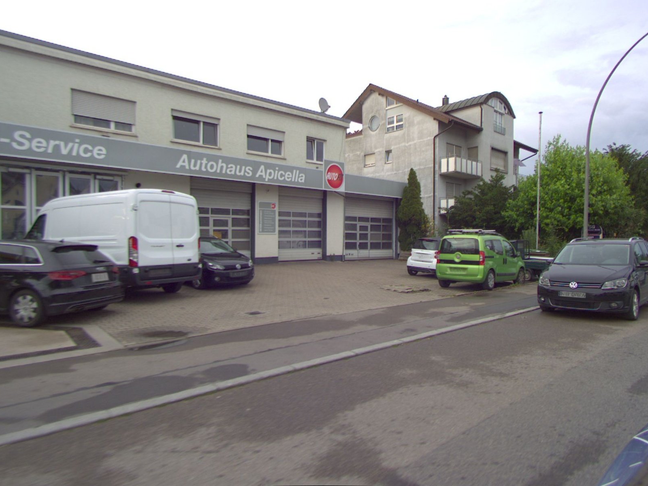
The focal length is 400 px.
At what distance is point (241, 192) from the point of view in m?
18.0

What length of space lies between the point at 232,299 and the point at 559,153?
2139 cm

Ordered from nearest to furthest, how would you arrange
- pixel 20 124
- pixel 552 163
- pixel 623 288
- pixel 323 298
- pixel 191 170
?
1. pixel 623 288
2. pixel 323 298
3. pixel 20 124
4. pixel 191 170
5. pixel 552 163

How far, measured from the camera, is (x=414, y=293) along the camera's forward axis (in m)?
11.7

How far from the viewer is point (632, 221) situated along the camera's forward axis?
21.1 metres

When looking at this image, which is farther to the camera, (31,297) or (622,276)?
(622,276)

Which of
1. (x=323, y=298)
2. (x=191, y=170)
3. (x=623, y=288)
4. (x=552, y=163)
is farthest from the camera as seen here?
(x=552, y=163)

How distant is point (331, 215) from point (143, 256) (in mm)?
12976

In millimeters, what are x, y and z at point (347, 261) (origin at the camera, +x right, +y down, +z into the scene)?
(1249, 952, 21064)

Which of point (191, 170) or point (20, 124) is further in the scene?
point (191, 170)

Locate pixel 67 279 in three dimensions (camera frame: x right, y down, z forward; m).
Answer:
(-4.33, 0.59, 6.78)

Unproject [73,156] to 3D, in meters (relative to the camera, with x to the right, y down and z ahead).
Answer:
(-7.89, -2.62, 12.64)

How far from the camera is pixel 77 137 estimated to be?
1269 centimetres

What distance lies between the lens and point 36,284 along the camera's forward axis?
21.9ft

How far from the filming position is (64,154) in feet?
40.9

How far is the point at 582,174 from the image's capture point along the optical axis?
21.0 metres

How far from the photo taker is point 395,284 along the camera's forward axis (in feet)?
42.5

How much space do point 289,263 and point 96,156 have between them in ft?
29.5

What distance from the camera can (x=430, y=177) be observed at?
28.5 meters

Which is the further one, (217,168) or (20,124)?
(217,168)

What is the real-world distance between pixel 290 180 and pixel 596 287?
12949mm

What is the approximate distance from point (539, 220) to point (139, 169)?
68.7 feet

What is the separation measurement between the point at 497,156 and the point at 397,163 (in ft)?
25.7
